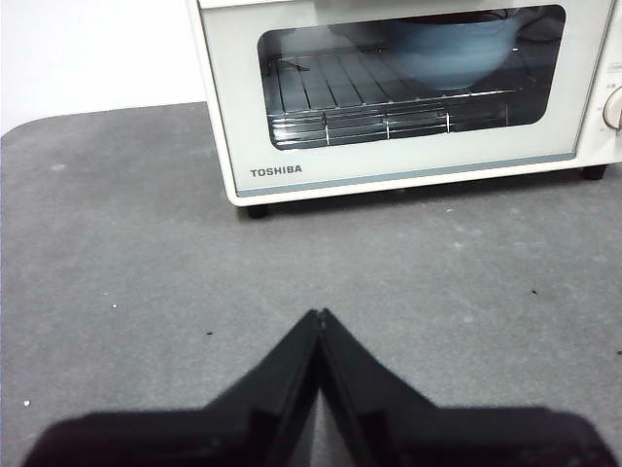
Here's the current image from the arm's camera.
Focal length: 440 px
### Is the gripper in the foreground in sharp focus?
No, the gripper looks blurry.

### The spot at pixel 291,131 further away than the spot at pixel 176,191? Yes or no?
No

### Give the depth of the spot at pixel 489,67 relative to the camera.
Along the camera's viewing axis, the spot at pixel 489,67 is 13.0 in out.

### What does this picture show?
A white toaster oven with a blue bowl inside sits on a dark grey speckled surface, with the dark gripper in the foreground.

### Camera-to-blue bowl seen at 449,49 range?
In camera coordinates, the blue bowl seen at 449,49 has a depth of 12.6 in.

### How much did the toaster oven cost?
The photo doesn't show its price, so I can't tell.

